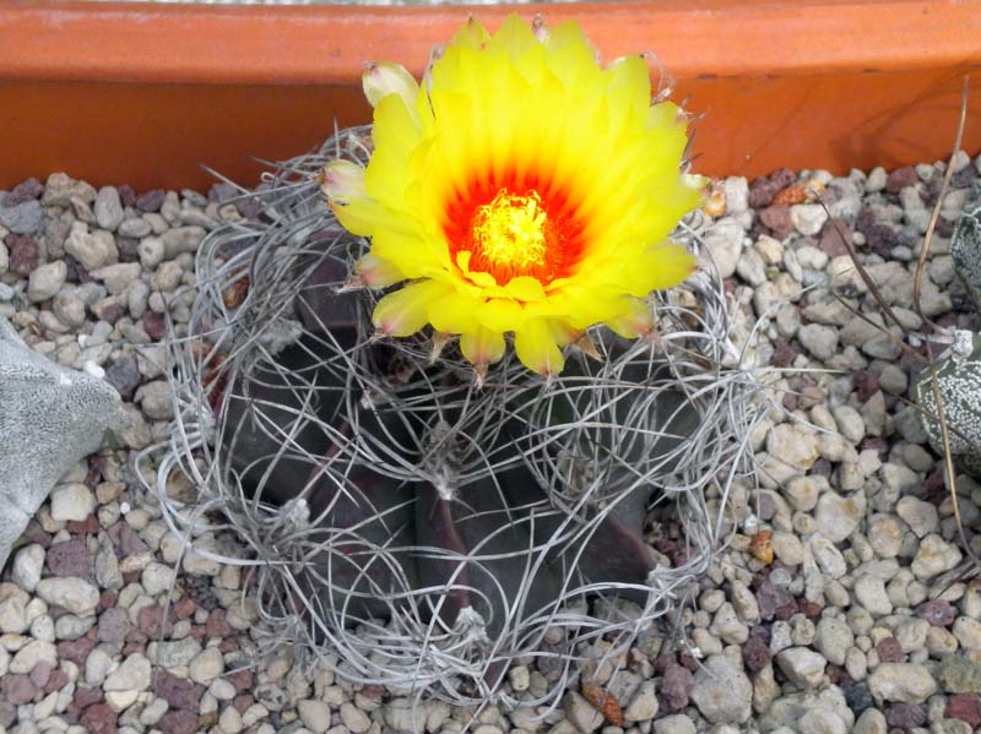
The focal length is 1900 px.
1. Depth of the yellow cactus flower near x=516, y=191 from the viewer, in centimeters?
37.2 cm
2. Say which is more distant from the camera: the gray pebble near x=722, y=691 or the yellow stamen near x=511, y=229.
the gray pebble
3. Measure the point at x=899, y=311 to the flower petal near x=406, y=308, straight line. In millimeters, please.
189 mm
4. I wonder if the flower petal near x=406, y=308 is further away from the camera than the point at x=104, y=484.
no
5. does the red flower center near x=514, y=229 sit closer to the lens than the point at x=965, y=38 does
yes
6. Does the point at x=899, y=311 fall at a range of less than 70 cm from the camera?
yes
